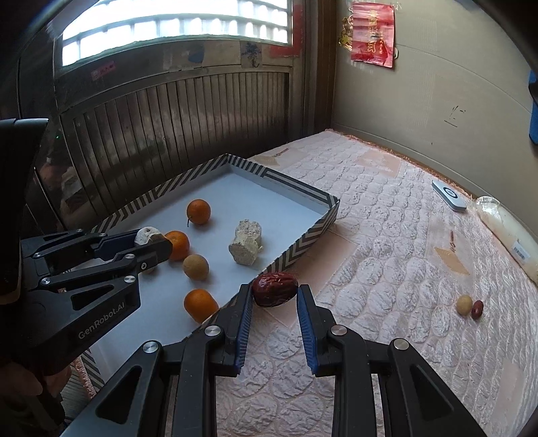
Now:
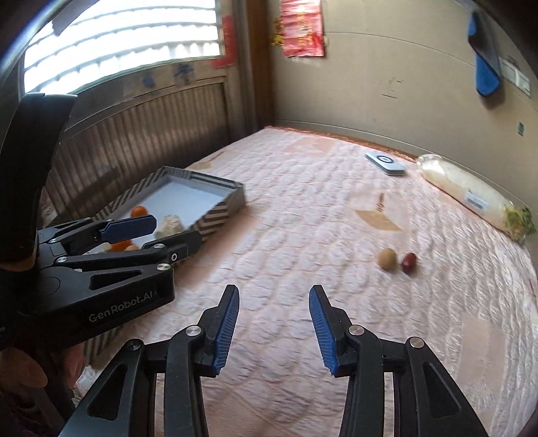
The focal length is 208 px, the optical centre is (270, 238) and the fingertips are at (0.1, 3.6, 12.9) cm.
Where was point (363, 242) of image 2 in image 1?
[444, 284]
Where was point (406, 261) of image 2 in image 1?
[476, 309]
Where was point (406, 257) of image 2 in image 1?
[476, 305]
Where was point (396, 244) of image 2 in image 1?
[466, 289]
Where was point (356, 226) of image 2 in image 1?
[437, 265]
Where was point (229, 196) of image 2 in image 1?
[327, 213]
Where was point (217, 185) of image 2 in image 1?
[303, 193]
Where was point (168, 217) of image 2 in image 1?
[244, 223]
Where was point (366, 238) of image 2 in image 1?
[446, 279]
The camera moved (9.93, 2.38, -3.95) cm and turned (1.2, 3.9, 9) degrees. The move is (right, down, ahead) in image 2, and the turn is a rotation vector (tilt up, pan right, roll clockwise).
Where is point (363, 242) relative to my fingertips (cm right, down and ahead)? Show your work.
Match in image 1: (444, 284)
Lens distortion: too large to triangulate
Estimated depth ≈ 24.5 cm
Right of the camera ≈ 11.9 cm
Down from the camera ≈ 0.5 cm
Offset = (right, down, depth) − fingertips = (11.9, 0.5, 24.5) − (0.1, 3.6, 12.9) = (11.8, -3.1, 11.6) cm
Is that point where the fingertips would close? no
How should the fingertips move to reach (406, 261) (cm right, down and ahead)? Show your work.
Match in image 1: (476, 309)
Lens distortion: too large to triangulate
Estimated depth ≈ 20.2 cm
Right of the camera ≈ 15.7 cm
Down from the camera ≈ 2.6 cm
Offset = (right, down, depth) − fingertips = (15.7, 2.6, 20.2) − (0.1, 3.6, 12.9) = (15.6, -1.0, 7.3) cm
Is that point where the fingertips would close? no
